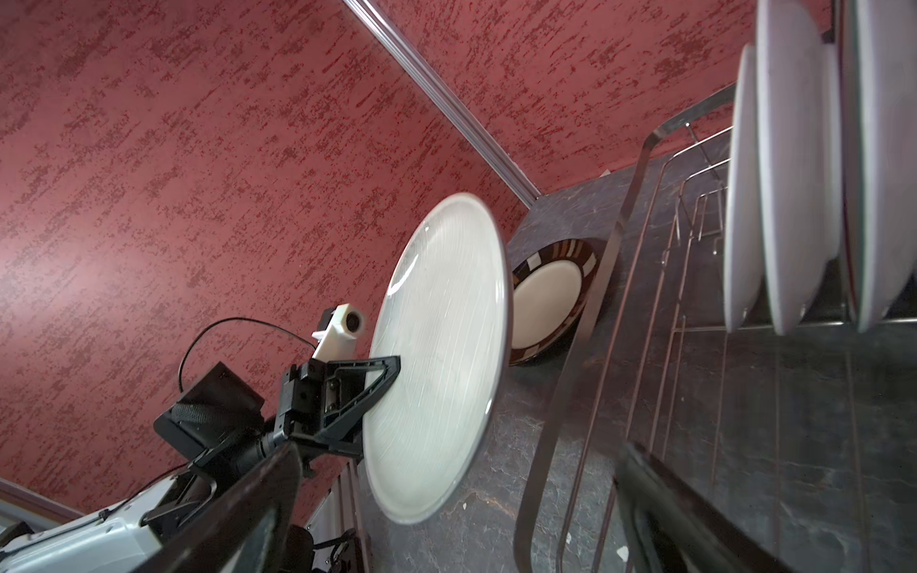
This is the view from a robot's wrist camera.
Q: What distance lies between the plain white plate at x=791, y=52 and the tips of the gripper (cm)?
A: 21.3 centimetres
